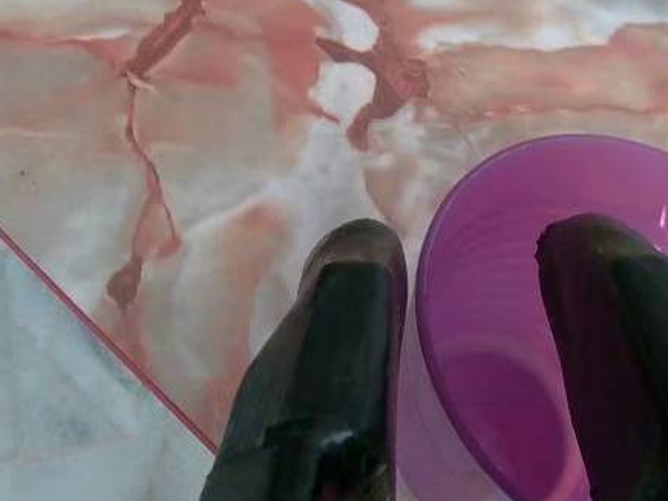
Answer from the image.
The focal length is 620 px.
Taking the surface at (645, 328) as the closer one, how much farther is the surface at (350, 43)?
Answer:
Approx. 16.8 centimeters
Determine whether the translucent purple plastic cup at (584, 184) or the surface at (654, 80) is closer to the camera.
Answer:
The translucent purple plastic cup at (584, 184)
How far away from the viewer does the surface at (160, 85) sit?
Answer:
Approx. 21.2 centimeters
Which of the surface at (408, 16) and the surface at (0, 115) is at the greater distance from the camera?
Answer:
The surface at (408, 16)
What's the distance from my viewpoint to the surface at (141, 307)?
Answer:
Approx. 17.1 centimeters
how far between the surface at (141, 307) and the translucent purple plastic cup at (584, 184)
Answer:
Approx. 11.8 centimeters
